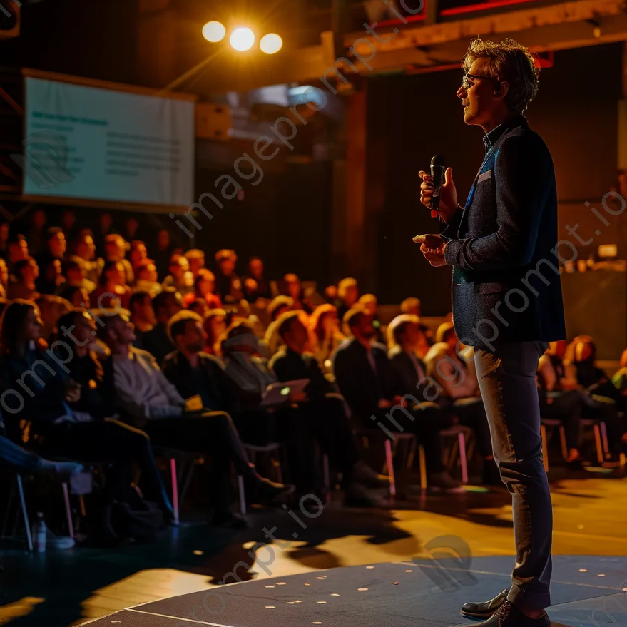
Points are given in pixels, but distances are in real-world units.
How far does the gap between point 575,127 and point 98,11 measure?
19.5 feet

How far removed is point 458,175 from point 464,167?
0.12 m

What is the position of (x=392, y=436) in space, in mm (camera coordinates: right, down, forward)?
(538, 838, 7473)

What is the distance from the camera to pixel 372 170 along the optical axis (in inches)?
586

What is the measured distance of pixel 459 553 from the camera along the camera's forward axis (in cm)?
488

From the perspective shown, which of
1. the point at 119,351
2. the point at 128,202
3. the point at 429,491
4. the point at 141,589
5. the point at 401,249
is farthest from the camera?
the point at 401,249

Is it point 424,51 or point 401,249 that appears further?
point 401,249

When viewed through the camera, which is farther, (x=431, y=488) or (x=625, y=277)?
(x=625, y=277)

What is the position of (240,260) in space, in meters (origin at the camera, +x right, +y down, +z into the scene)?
(-1.06, -0.77, 15.92)

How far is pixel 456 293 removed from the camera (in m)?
2.96

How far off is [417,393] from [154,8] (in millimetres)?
8114

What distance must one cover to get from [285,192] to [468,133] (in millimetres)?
3747

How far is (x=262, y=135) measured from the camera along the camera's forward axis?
1605cm

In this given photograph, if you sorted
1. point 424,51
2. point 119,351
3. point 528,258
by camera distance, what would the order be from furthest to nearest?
point 424,51 → point 119,351 → point 528,258

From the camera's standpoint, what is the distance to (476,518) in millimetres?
6220

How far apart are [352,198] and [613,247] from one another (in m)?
4.09

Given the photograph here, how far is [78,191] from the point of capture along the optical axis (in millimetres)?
11928

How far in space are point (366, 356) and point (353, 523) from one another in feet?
6.18

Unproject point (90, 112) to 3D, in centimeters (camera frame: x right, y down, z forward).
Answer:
(-245, -221, 1212)

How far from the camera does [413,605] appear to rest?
335cm

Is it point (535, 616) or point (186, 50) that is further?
point (186, 50)

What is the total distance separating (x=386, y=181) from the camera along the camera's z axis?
14764mm

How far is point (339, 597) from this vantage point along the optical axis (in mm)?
3500
